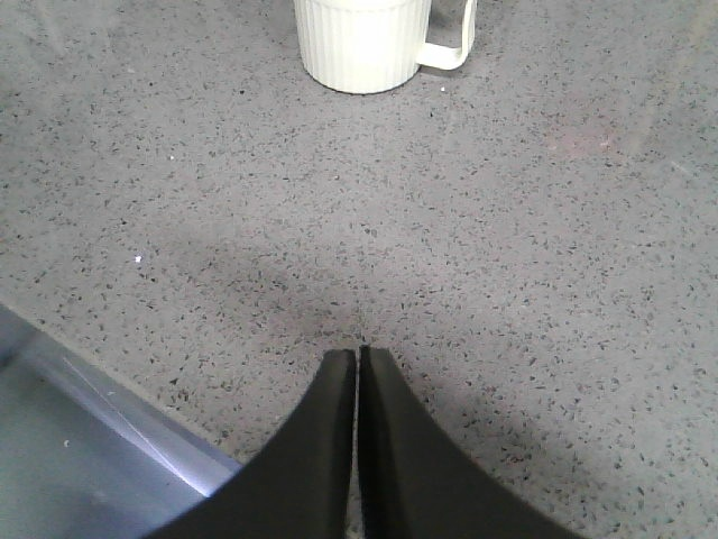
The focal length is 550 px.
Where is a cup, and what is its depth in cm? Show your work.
Pixel: (361, 46)
Endpoints: (300, 47), (470, 47)
Span in pixels = 470 - 300 = 170 px
Actual span ≈ 9.8 cm
Distance = focal length · actual span / span in pixels = 550 · 9.8 / 170 = 31.7 cm
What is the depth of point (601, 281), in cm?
24.9
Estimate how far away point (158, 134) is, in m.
0.305
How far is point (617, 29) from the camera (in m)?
0.369
